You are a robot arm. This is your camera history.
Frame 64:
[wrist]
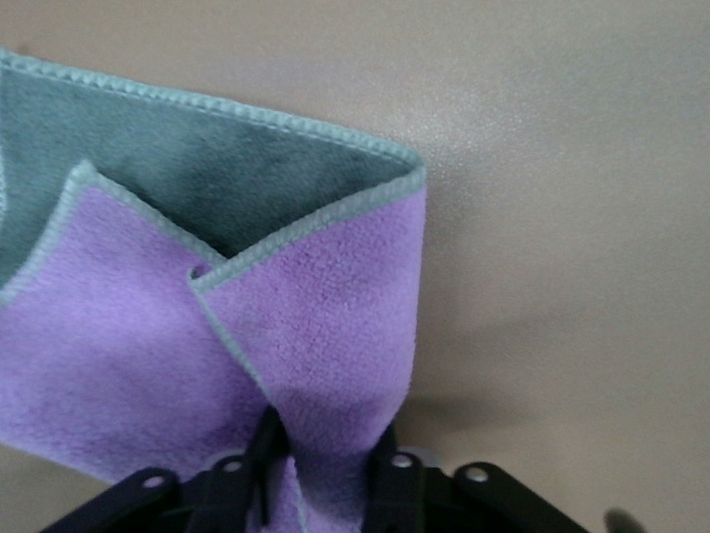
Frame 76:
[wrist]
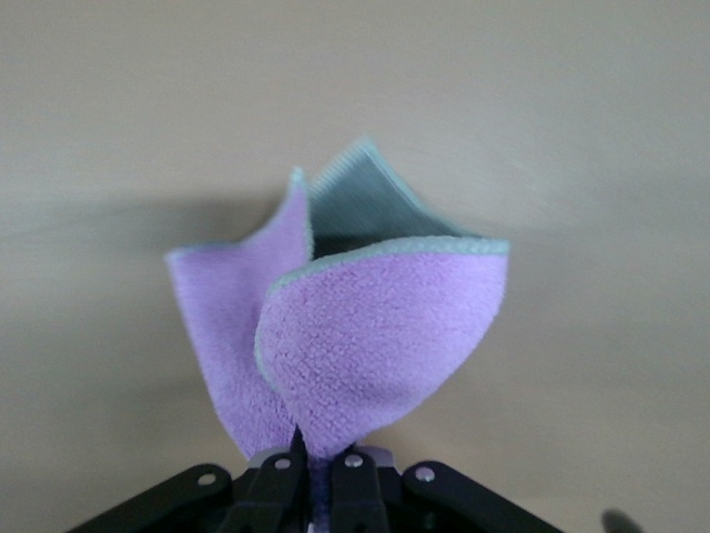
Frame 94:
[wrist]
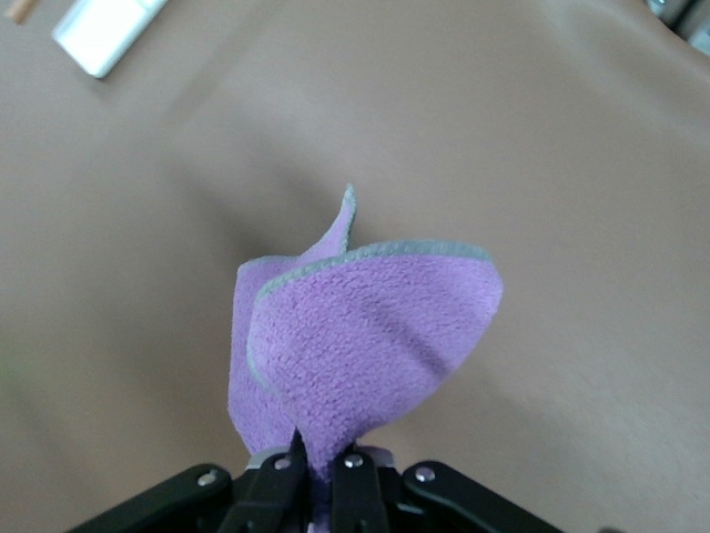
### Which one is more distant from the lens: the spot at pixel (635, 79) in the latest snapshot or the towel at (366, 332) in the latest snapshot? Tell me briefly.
Farther: the spot at pixel (635, 79) in the latest snapshot

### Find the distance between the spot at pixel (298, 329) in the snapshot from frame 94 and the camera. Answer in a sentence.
I'd estimate 5.2 inches.

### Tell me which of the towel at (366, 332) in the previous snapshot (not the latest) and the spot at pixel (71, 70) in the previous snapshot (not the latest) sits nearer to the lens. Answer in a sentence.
The towel at (366, 332) in the previous snapshot (not the latest) is the nearer one.

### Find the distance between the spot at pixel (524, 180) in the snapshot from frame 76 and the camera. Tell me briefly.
Looks like 9.0 inches.

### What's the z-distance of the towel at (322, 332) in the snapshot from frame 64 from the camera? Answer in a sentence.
It's 4.9 inches away.

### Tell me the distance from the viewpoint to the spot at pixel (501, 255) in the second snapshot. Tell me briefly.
Depth: 6.4 inches.

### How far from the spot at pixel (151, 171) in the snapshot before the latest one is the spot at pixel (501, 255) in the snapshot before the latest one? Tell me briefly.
Straight line: 7.3 inches.

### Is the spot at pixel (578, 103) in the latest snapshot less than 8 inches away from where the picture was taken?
no

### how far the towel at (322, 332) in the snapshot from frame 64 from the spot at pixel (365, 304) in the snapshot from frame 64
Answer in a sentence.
I'd say 0.6 inches.

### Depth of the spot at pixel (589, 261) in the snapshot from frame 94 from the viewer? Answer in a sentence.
That's 14.8 inches.

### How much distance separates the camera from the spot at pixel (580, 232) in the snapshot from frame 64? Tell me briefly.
Roughly 5.6 inches.

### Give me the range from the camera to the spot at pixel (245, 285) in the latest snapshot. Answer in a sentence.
The depth is 6.4 inches.

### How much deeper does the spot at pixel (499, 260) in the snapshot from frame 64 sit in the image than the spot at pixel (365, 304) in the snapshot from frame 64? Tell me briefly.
Close to 0.9 inches.

